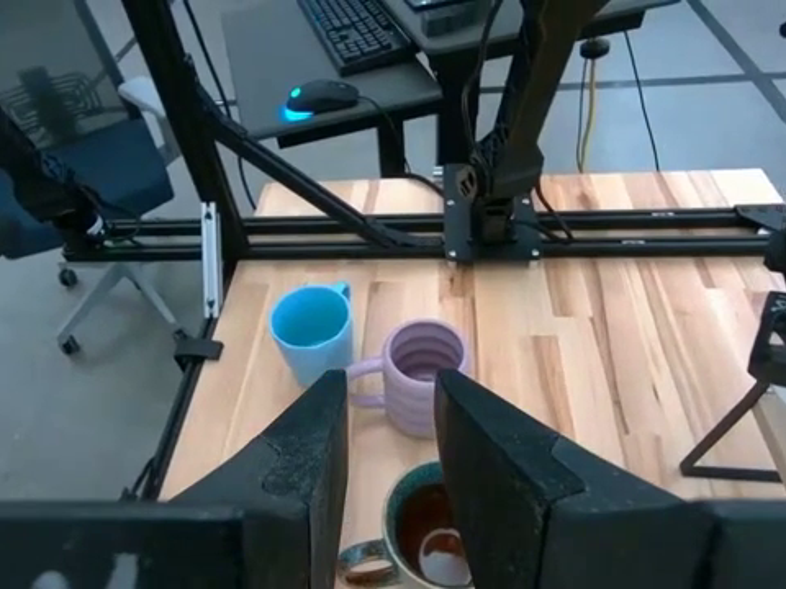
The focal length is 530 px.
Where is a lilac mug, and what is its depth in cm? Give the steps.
Position in the image: (424, 346)
Endpoints: (386, 411), (430, 319)
Size in the image = √((430 - 386)² + (411 - 319)²) = 102 px
Real size ≈ 10.4 cm
Distance from the camera = focal length · real size / size in the image = 530 · 10.4 / 102 = 54.0 cm
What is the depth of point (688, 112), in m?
2.35
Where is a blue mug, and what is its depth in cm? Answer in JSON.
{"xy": [311, 321], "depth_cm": 61.3}
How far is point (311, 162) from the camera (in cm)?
220.8
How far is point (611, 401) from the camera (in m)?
0.56
